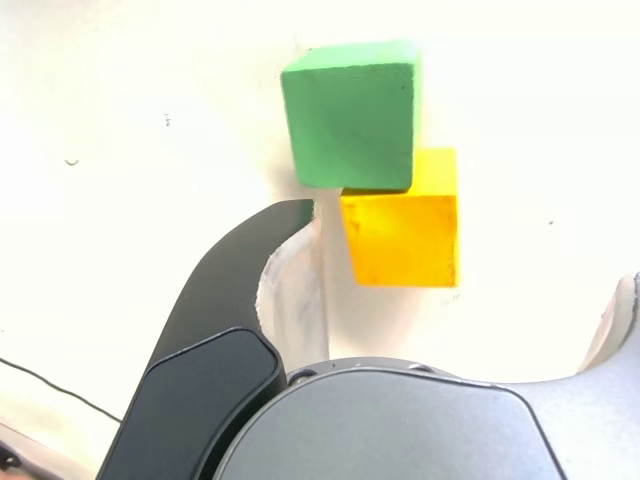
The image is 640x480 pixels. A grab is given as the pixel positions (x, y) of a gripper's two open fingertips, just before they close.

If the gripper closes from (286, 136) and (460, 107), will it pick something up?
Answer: Yes

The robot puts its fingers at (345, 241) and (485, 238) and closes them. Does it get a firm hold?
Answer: Yes

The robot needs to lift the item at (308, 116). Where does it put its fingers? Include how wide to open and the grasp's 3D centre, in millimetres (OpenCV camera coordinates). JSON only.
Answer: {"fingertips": [[288, 164], [500, 134]], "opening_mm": 84, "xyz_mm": [27, -36, 154]}

